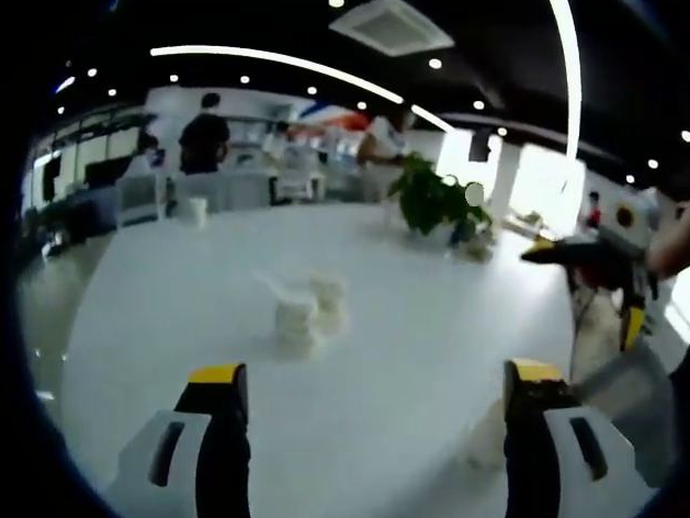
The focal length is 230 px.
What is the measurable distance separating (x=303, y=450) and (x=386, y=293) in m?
0.350

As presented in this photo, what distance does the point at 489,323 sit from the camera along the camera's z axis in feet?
1.320

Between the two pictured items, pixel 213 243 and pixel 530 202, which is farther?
pixel 530 202

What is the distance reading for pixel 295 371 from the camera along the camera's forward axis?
0.873 ft

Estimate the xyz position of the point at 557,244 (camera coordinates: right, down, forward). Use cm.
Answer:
(24.7, -2.0, 18.9)

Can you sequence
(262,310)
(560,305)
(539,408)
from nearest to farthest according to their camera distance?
(539,408) → (262,310) → (560,305)

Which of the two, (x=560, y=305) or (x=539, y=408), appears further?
(x=560, y=305)

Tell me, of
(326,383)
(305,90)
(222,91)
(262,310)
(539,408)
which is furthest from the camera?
(305,90)

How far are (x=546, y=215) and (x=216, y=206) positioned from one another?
5.119m

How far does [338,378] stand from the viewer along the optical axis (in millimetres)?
265

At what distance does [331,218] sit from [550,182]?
4.810m

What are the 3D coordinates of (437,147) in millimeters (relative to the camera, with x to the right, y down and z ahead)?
(2145, -2708, 4851)

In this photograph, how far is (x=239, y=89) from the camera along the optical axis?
11.062 ft

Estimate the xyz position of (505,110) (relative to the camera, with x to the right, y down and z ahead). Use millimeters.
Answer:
(2990, -2960, 3043)

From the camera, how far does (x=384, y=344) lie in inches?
13.11

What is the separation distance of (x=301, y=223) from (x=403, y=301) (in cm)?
53.9

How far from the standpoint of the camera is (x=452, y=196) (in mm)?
685

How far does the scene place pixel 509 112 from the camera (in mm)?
3043

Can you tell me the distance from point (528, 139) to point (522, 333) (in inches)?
205.61

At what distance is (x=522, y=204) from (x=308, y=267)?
4919 mm

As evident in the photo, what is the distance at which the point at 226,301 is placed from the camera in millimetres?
371

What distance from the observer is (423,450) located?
173mm
